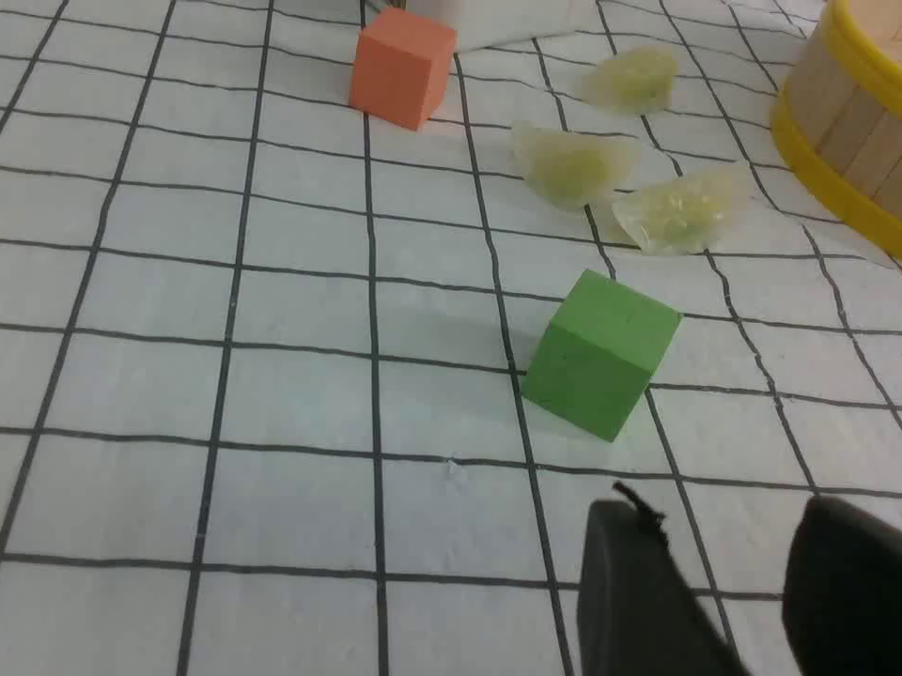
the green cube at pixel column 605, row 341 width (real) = 3.4 cm
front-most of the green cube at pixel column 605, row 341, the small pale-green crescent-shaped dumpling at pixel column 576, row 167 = the green cube
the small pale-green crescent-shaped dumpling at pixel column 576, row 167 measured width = 4.9 cm
